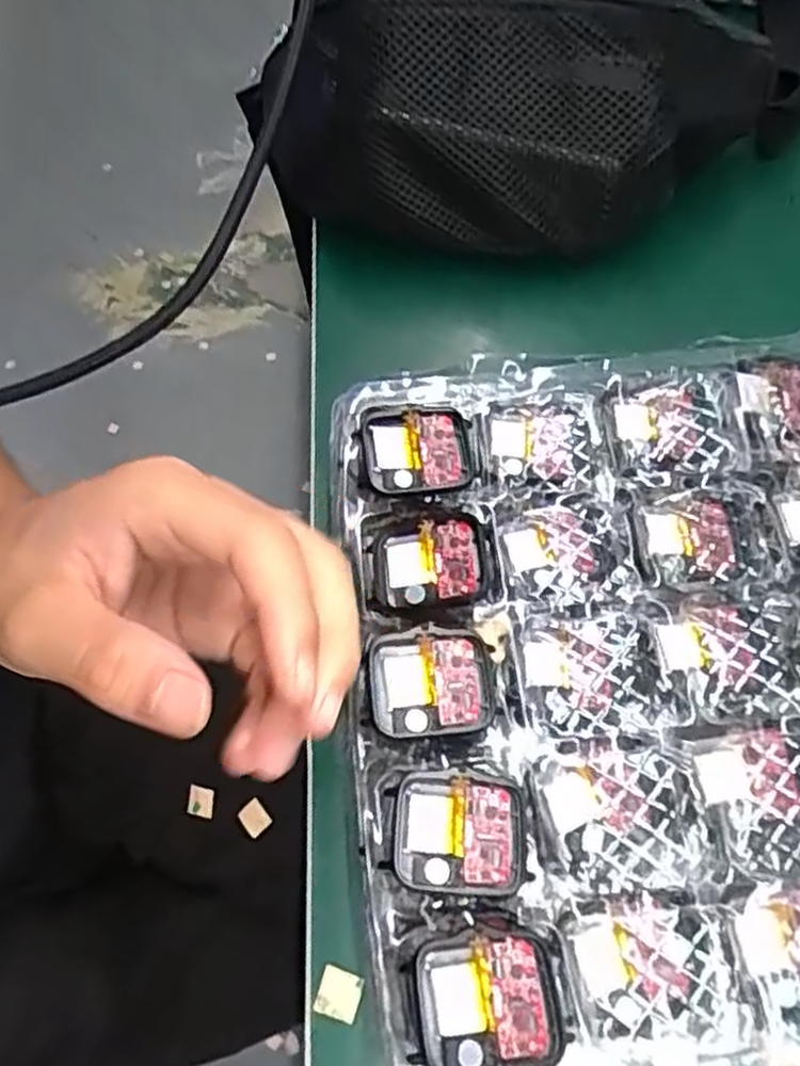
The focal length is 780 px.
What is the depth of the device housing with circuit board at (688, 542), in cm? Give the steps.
Edges: (637, 543), (739, 543)
Real size ≈ 4.0 cm
Size in pixels = 739 − 637 = 102 px
Distance = focal length × real size ÷ size in pixels = 780 × 4.0 ÷ 102 = 30.6 cm
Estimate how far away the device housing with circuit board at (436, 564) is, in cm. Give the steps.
Edges: (374, 564), (485, 564)
Real size ≈ 4.2 cm
Size in pixels = 485 − 374 = 111 px
Distance = focal length × real size ÷ size in pixels = 780 × 4.2 ÷ 111 = 29.5 cm
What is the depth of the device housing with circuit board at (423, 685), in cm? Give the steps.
Edges: (368, 685), (492, 685)
Real size ≈ 4.4 cm
Size in pixels = 492 − 368 = 124 px
Distance = focal length × real size ÷ size in pixels = 780 × 4.4 ÷ 124 = 27.7 cm
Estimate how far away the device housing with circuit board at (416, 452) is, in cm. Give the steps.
Edges: (363, 453), (470, 454)
Real size ≈ 4.3 cm
Size in pixels = √((470 − 363)² + (454 − 453)²) = 107 px
Distance = focal length × real size ÷ size in pixels = 780 × 4.3 ÷ 107 = 31.3 cm
